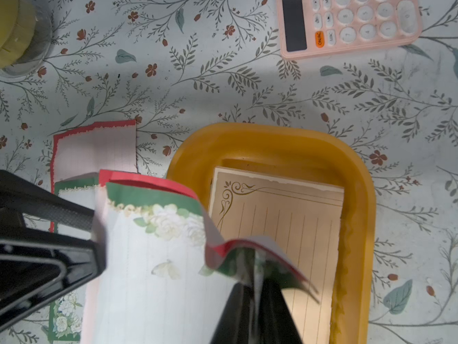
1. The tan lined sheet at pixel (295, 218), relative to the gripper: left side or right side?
Right.
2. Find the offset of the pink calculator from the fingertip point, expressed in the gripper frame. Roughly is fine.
9cm to the right, 12cm up, 23cm forward.
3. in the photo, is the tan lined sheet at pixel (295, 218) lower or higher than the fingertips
Higher.
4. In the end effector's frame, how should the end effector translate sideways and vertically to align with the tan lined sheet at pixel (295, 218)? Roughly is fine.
3cm to the right, 6cm down.
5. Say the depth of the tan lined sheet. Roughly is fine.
Approximately 22cm.
